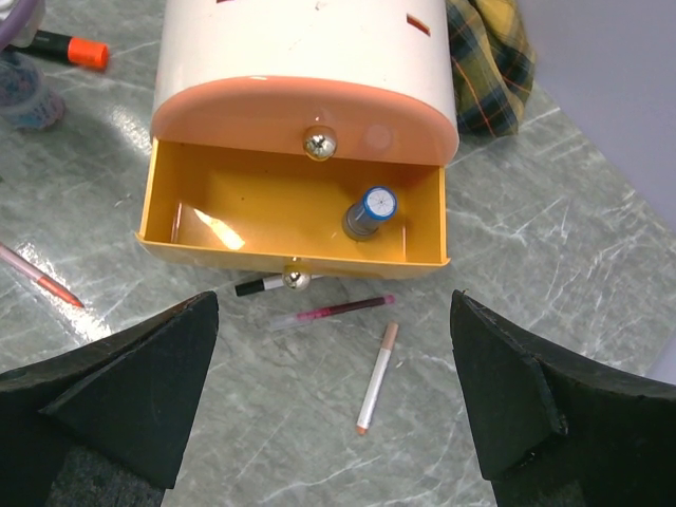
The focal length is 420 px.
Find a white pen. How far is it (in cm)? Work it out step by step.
Pixel: (391, 333)
Endpoints: (360, 433), (393, 323)
Span in pixels = sqrt((393 - 360)^2 + (433 - 323)^2) = 115 px
Actual span ≈ 12.3 cm
Distance = focal length * actual span / span in pixels = 420 * 12.3 / 115 = 44.9 cm
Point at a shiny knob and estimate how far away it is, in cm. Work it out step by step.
Pixel: (320, 143)
Endpoints: (320, 127), (320, 161)
Span in pixels = 161 - 127 = 34 px
Actual span ≈ 2.1 cm
Distance = focal length * actual span / span in pixels = 420 * 2.1 / 34 = 25.9 cm
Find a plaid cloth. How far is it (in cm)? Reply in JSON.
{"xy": [493, 113], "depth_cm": 48.4}
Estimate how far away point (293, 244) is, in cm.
36.5
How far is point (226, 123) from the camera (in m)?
0.26
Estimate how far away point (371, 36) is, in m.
0.24
